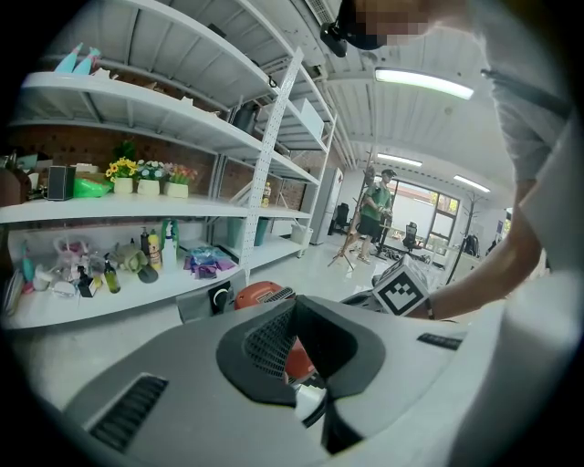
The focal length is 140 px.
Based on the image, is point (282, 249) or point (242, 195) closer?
point (242, 195)

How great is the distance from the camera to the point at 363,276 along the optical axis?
175.8cm

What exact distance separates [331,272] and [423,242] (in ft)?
15.925

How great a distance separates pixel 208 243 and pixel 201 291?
103.2 cm

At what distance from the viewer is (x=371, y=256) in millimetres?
2839

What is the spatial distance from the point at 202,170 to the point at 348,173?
497.4cm

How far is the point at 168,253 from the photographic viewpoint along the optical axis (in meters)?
0.615

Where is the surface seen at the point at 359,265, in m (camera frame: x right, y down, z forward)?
(1.048, 0.525, 2.114)

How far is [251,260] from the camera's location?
1.084m

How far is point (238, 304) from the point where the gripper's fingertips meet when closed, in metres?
0.308

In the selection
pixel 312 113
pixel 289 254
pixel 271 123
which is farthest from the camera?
pixel 289 254

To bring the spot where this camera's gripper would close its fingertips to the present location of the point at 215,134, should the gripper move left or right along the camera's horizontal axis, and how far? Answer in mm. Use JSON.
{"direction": "left", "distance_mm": 454}

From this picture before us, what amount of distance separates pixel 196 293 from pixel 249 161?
4.294ft

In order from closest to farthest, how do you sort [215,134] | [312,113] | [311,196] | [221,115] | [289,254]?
[215,134], [221,115], [312,113], [289,254], [311,196]

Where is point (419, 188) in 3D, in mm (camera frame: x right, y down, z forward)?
(4570, -1684, 3928)

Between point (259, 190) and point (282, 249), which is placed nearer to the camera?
point (259, 190)

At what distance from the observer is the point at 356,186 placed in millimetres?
4706

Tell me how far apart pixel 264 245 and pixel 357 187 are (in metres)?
4.547

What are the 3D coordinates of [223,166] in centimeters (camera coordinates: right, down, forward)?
(-66.7, -62.8, 112.1)

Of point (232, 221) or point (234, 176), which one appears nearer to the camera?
point (232, 221)

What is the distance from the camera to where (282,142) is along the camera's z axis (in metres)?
1.598

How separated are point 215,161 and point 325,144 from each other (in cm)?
271.5

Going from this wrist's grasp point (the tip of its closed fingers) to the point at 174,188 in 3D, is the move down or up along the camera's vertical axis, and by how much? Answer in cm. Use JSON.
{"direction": "up", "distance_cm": 31.4}

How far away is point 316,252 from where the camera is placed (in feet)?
7.539

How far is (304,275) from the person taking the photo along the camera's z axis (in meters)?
1.480

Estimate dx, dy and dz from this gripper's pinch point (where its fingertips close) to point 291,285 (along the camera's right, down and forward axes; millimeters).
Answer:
(-40, 426, 1111)

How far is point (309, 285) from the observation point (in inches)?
51.62
